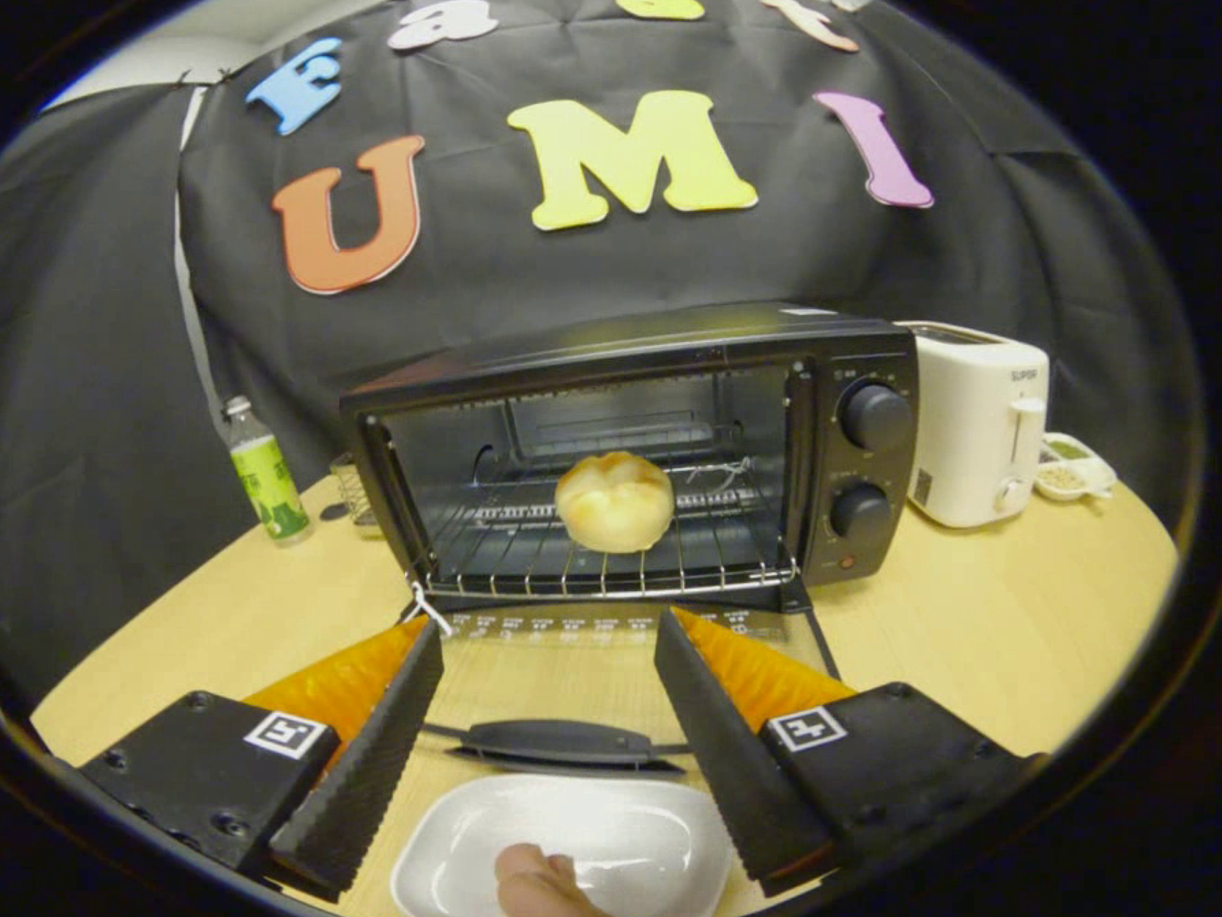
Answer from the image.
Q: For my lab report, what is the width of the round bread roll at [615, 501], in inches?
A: The true width of the round bread roll at [615, 501] is 2.5 in.
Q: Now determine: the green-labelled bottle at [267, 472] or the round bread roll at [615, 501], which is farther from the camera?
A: Of the green-labelled bottle at [267, 472] and the round bread roll at [615, 501], the camera is farther from the green-labelled bottle.
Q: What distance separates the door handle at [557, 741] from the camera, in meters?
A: From the lens, the door handle at [557, 741] is about 0.152 m away.
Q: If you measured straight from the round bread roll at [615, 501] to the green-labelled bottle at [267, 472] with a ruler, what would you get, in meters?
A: The vector from the round bread roll at [615, 501] to the green-labelled bottle at [267, 472] has a length of 0.408 m.
